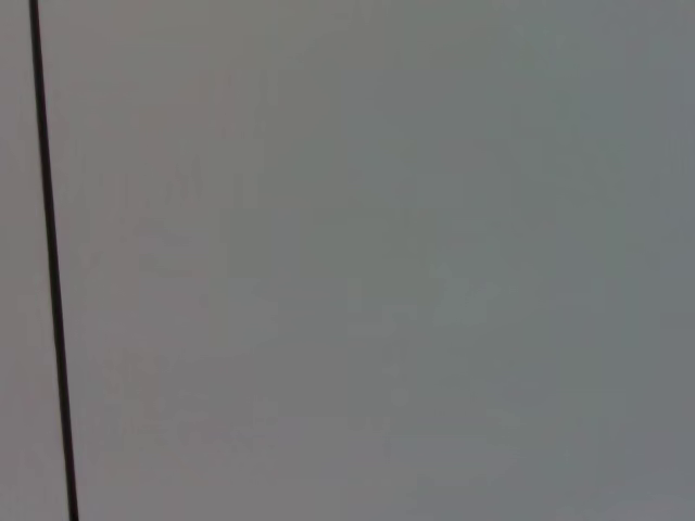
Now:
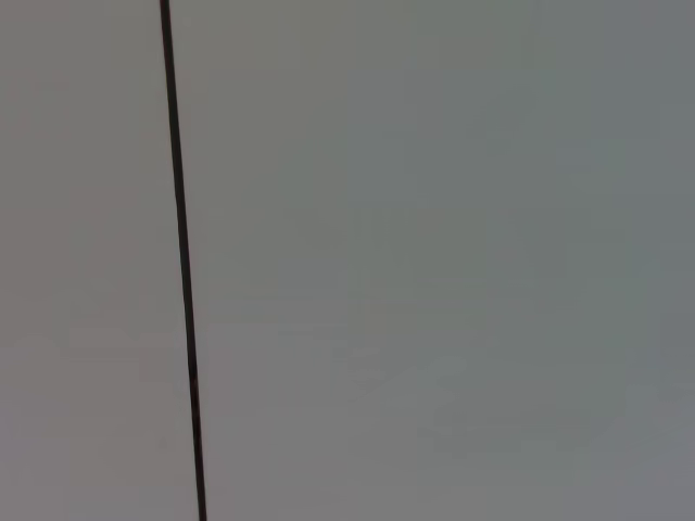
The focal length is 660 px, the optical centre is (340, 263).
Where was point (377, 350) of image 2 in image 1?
[273, 487]
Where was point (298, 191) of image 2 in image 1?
[185, 328]
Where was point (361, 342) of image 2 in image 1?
[255, 480]
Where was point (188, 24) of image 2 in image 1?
[67, 168]
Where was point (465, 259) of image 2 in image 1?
[360, 388]
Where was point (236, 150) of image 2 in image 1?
[118, 289]
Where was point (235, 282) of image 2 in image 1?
[118, 426]
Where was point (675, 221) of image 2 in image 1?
[562, 341]
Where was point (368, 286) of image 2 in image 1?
[262, 420]
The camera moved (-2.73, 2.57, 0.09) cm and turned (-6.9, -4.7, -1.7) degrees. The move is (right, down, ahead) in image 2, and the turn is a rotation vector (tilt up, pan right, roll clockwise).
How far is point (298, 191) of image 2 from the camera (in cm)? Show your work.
Match in image 1: (185, 328)
Lens distortion: small
Without the rotation = (185, 328) rotated by (6.9, 4.7, 1.7) degrees = (241, 244)
Disparity in x = 241 - 298 = -57 px
Pixels from centre = 241 - 340 = -99 px
Depth = (focal length × move right - pixels from centre × move ahead) / disparity = (660 × (-2.73) - (-99) × 0.09) / (-57) = (-1801.8 - (-8.91)) / (-57) = -1792.89 / (-57) = 31.5 cm
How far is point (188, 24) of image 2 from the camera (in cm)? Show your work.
Match in image 1: (67, 168)
Lens distortion: small
Without the rotation = (67, 168) rotated by (6.9, 4.7, 1.7) degrees = (127, 82)
Disparity in x = 127 - 188 = -61 px
Pixels from centre = 127 - 340 = -213 px
Depth = (focal length × move right - pixels from centre × move ahead) / disparity = (660 × (-2.73) - (-213) × 0.09) / (-61) = (-1801.8 - (-19.17)) / (-61) = -1782.63 / (-61) = 29.2 cm
